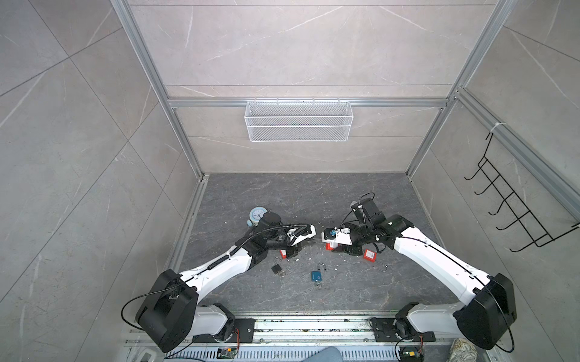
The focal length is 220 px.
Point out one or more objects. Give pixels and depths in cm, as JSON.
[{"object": "small black padlock", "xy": [276, 268], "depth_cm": 89.3}, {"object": "white wire mesh basket", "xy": [323, 120], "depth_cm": 91.8}]
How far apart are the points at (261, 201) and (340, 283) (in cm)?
53.4
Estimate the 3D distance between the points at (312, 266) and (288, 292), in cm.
13.9
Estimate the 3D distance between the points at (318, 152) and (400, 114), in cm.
42.1
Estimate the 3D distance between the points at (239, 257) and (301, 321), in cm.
40.2
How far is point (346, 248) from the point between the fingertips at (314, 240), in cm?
11.8
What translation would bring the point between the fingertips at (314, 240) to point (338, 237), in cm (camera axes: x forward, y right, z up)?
-11.0, 6.0, 3.2
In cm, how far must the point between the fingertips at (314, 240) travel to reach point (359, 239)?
16.5
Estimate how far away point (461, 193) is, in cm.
92.0
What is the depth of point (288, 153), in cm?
117.0
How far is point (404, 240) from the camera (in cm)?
52.3
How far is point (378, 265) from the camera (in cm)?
90.5
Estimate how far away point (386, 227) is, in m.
0.560
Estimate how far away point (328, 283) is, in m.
0.859
